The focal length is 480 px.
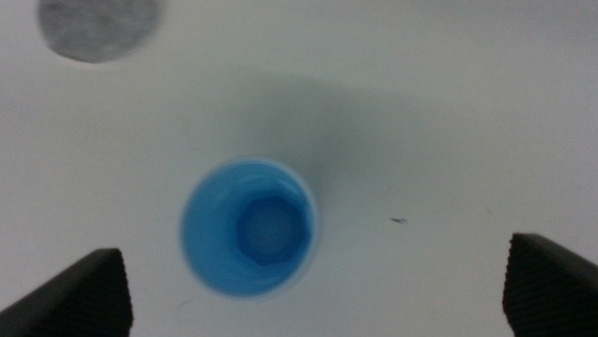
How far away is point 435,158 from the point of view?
1.028 ft

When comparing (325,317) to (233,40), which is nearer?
(325,317)

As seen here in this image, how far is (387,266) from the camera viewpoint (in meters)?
0.302

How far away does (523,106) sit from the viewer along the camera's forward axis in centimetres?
31.5

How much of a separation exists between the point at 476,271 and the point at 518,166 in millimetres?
72

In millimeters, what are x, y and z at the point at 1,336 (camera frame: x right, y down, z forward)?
(-50, 28, 81)

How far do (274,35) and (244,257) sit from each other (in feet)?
0.504

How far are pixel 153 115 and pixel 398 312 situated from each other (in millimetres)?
208

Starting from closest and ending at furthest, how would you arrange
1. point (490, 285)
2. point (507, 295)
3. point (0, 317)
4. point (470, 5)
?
point (0, 317) < point (507, 295) < point (490, 285) < point (470, 5)

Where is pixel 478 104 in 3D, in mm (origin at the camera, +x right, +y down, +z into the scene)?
(118, -42, 318)

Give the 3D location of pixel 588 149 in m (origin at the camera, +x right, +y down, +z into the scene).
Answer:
(0.183, -0.012, 0.307)

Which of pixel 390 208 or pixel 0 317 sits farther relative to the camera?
pixel 390 208

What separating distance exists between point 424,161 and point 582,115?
0.340ft

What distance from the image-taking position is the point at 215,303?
1.012 ft

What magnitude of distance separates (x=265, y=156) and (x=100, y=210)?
117 millimetres

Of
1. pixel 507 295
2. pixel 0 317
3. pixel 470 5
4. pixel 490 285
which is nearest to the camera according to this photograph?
pixel 0 317

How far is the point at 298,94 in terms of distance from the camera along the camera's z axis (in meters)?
0.329

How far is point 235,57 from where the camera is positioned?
337 mm

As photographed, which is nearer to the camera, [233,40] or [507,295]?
[507,295]

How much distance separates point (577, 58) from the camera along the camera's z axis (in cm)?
31.8

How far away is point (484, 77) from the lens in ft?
1.054

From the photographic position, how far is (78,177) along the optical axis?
330mm
